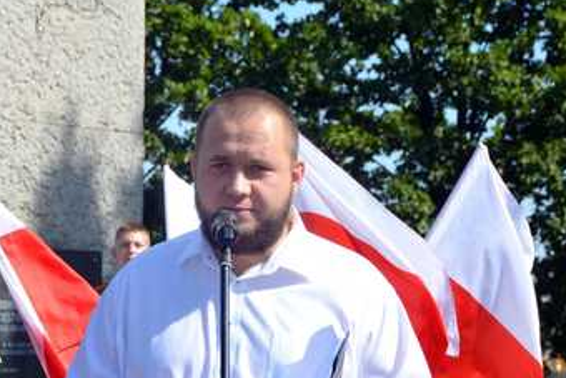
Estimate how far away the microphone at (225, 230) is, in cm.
299.4
